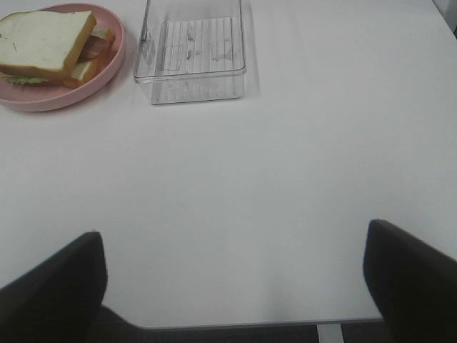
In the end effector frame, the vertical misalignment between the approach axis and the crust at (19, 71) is 14 mm up.
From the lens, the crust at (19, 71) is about 447 mm away.
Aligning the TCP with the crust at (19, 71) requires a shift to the left.
